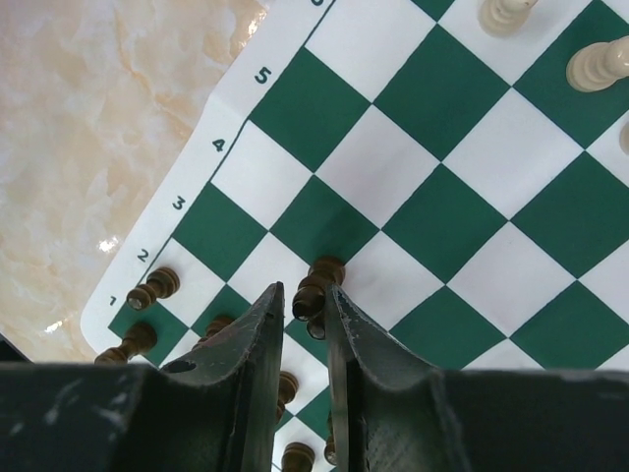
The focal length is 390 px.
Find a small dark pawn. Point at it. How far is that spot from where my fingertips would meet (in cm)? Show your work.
Where the fingertips would meet: pixel (304, 291), depth ≈ 14.9 cm
Small dark pawn: pixel (162, 280), depth ≈ 19.2 cm
Ahead = object depth - fingertip depth = 19.2 - 14.9 = 4.3 cm
Right of the fingertips ≈ -7.2 cm
Down from the fingertips ≈ 0.1 cm
Distance = sqrt(ahead^2 + right^2 + down^2) = sqrt(4.3^2 + (-7.2)^2 + 0.1^2) = 8.4 cm
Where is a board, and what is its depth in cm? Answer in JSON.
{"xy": [414, 147], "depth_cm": 15.7}
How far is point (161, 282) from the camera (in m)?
0.192
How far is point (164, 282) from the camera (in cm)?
19.2
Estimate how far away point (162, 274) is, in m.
0.195
